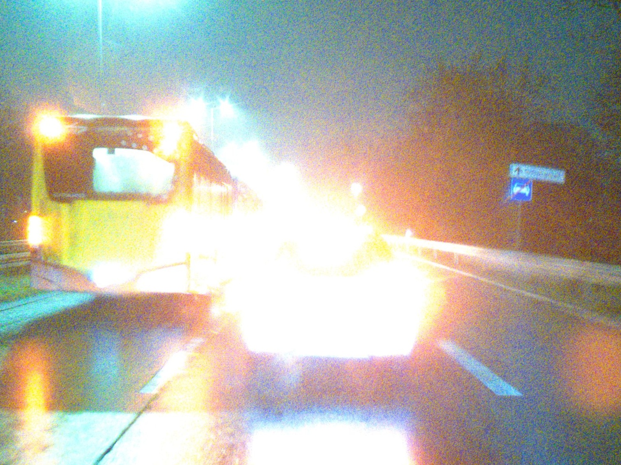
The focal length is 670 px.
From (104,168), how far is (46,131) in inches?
44.3

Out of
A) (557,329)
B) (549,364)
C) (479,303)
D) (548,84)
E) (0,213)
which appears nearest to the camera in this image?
(549,364)

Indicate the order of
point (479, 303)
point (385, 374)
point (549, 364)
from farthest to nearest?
1. point (479, 303)
2. point (549, 364)
3. point (385, 374)

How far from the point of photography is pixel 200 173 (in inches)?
414

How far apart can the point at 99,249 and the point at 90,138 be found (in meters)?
1.66

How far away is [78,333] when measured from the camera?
9291 millimetres

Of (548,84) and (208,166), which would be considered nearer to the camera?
(208,166)

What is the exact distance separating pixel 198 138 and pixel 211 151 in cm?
306

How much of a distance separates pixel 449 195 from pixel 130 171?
36891 millimetres

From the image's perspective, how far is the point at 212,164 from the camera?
12863 millimetres

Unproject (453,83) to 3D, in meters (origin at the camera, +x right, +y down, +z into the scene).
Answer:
(6.94, -6.88, 32.06)

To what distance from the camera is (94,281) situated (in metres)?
10.4

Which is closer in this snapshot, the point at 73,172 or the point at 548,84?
the point at 73,172

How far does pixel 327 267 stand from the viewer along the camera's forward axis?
20.7ft

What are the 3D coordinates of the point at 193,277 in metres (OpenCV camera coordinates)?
(-1.86, 0.68, 10.65)

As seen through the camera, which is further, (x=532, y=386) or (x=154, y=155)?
(x=154, y=155)

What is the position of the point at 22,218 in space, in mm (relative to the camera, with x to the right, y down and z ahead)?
(-4462, -203, 10411)

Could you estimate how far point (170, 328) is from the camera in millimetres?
9813

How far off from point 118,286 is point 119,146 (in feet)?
6.83

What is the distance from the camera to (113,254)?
10466mm

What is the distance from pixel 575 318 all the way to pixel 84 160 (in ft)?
27.7

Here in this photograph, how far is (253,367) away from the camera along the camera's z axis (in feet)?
20.6

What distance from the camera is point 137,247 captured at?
10455 mm
